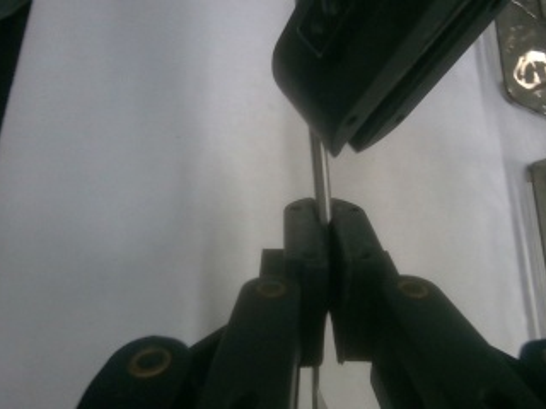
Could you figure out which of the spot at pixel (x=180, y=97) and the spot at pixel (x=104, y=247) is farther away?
The spot at pixel (x=180, y=97)
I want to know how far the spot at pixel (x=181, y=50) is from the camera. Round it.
Approx. 15 cm
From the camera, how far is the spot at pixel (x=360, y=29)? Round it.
Approx. 6 cm
